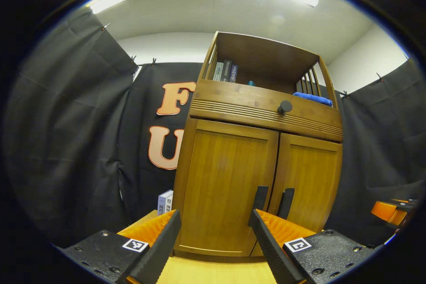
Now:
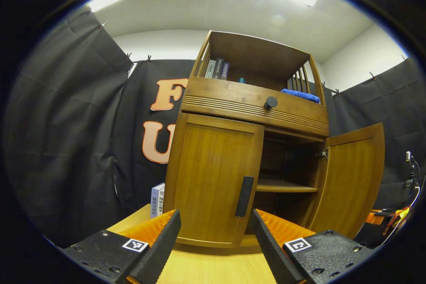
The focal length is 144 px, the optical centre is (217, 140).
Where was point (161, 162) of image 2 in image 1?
[168, 168]
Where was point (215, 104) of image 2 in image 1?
[225, 109]
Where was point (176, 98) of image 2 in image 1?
[182, 102]
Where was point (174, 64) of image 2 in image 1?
[180, 68]
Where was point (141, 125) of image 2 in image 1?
[147, 130]
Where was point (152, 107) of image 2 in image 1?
[158, 111]
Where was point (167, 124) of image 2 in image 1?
[174, 129]
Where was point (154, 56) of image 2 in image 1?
[159, 59]
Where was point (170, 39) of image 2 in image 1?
[175, 43]
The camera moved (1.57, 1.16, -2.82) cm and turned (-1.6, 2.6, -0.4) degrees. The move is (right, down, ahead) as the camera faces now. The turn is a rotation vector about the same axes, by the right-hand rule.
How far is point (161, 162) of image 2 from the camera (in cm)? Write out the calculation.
In image 1: (168, 168)
Lens distortion: too large to triangulate
Depth ≈ 100.0 cm
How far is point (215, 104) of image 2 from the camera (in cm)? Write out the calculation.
In image 1: (225, 109)
Lens distortion: too large to triangulate
Depth ≈ 45.8 cm
